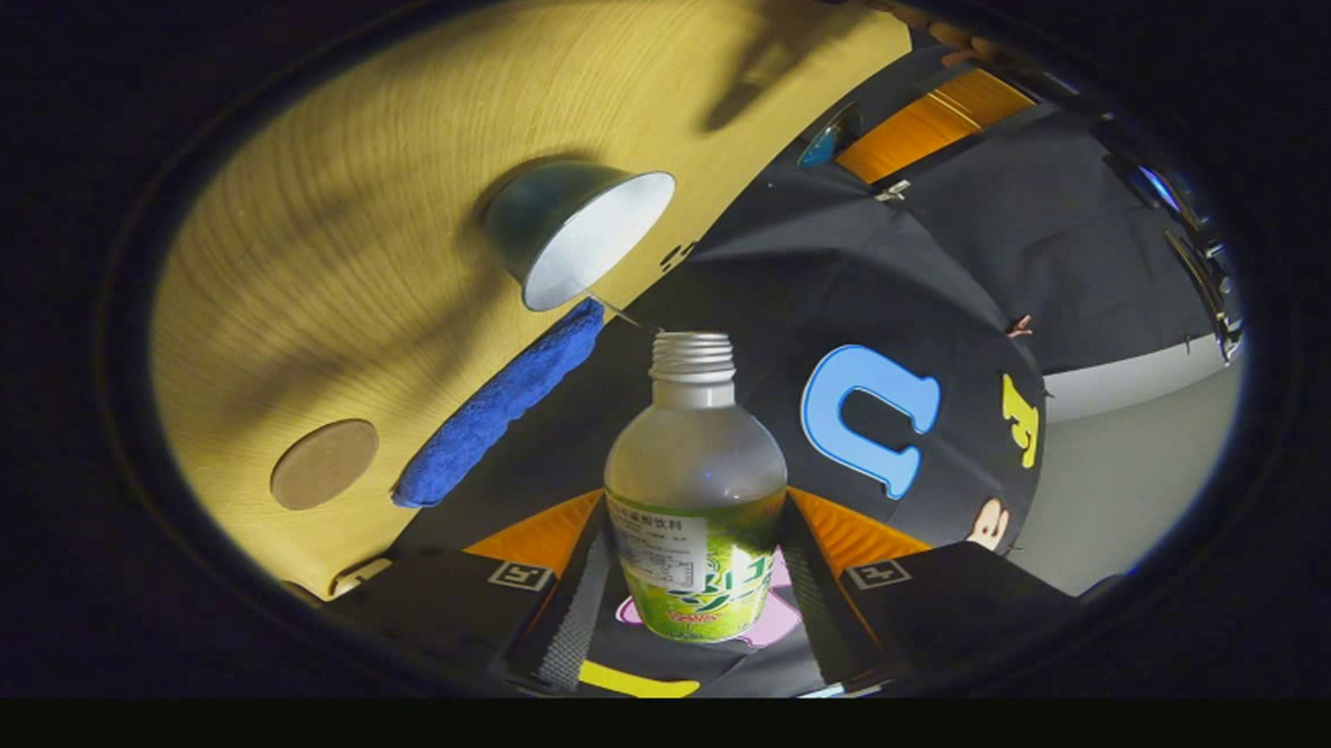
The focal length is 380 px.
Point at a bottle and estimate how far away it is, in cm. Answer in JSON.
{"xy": [696, 460], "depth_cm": 11.0}
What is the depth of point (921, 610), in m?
0.055
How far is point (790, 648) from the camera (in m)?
0.398
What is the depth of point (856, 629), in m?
0.060
